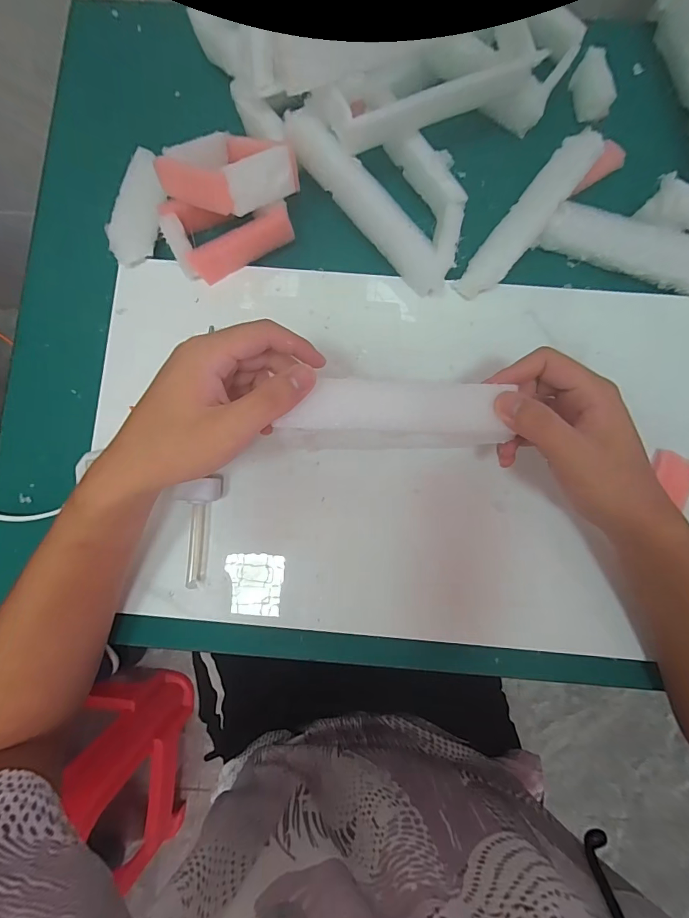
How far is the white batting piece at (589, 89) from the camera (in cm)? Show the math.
Edge pixels: (587, 48), (604, 118)
Physical size ≈ 6.4 cm
Size in pixels = √((604 − 587)² + (118 − 48)²) = 72 px
Focal length ≈ 400 px
Depth = focal length × physical size / size in pixels = 400 × 6.4 / 72 = 35.6 cm
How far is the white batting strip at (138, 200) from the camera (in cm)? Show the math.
Edge pixels: (153, 154), (120, 265)
Physical size ≈ 10.1 cm
Size in pixels = √((153 − 120)² + (265 − 154)²) = 116 px
Depth = focal length × physical size / size in pixels = 400 × 10.1 / 116 = 34.8 cm
